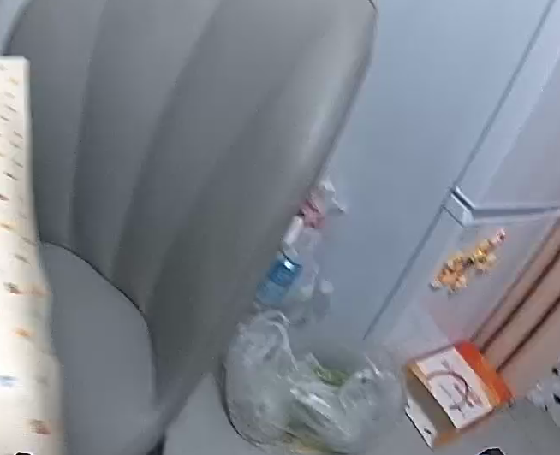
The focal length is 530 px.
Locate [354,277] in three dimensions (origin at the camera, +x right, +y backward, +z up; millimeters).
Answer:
(164, -1156, -109)

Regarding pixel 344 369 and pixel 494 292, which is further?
pixel 494 292

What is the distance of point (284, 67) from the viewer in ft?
1.636

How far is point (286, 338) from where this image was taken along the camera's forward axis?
3.203 ft

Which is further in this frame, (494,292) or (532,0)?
(494,292)

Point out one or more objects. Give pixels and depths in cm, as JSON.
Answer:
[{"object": "grey upholstered chair", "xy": [188, 174], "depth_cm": 57.9}]

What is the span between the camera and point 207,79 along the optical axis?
1.861 feet

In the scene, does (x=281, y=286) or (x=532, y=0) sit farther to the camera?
(x=281, y=286)

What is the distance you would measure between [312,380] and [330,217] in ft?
1.281

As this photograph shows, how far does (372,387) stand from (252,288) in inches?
21.21

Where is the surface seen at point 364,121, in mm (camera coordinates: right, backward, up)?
(177, -1087, 227)

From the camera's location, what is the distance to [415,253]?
1.011 meters

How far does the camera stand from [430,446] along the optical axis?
1.173 meters

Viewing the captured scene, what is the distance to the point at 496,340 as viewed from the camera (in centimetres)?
133.6

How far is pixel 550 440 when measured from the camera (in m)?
1.315

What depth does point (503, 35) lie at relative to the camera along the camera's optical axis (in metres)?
0.794

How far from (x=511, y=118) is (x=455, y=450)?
0.832 metres

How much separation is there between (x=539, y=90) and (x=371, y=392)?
615 millimetres
